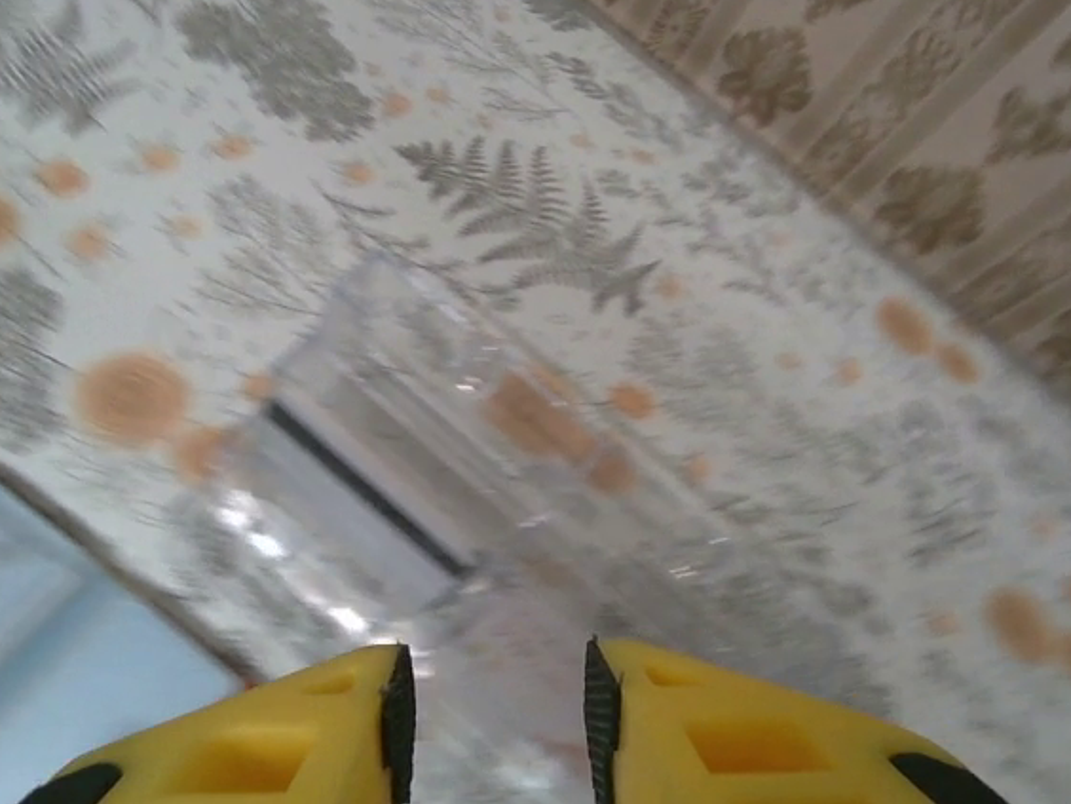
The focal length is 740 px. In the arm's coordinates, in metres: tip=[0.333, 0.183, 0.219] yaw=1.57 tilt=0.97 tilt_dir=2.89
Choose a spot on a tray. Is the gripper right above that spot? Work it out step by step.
Tray: at (432, 441)
Where the gripper would land: (306, 751)
Offset right in the image ~ 0.025 m
Offset up in the image ~ 0.093 m
Image right, in the arm's axes = (cos(yaw), sin(yaw)) = (cos(1.57), sin(1.57)) = (0.001, 1.000)
Image up, in the arm's axes = (-sin(yaw), cos(yaw)) = (-1.000, 0.001)
Move = offset right * image right + offset up * image up = 0.025 * (0.001, 1.000) + 0.093 * (-1.000, 0.001) = (-0.093, 0.025) m
Goal = tip + move = (0.333, 0.183) + (-0.093, 0.025) = (0.240, 0.208) m
Distance to move = sqrt((-0.093)**2 + 0.025**2) = 0.096 m
Lined up (within 0.02 m)? 0.096 >= 0.02, so no
